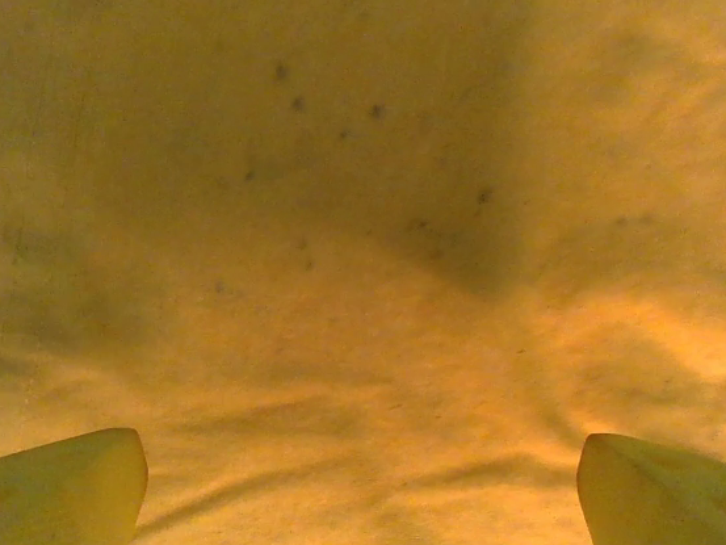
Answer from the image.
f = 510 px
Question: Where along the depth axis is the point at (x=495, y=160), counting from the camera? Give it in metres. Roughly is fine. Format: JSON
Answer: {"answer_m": 0.12}

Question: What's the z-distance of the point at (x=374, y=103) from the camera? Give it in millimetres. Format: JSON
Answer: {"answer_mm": 108}

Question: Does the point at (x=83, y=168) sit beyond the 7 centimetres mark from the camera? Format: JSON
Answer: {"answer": true}

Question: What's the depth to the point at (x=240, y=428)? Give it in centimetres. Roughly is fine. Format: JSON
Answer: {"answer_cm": 13}

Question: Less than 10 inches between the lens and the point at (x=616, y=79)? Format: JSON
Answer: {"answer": true}

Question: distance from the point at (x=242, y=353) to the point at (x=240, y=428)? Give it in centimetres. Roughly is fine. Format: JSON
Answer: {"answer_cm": 2}

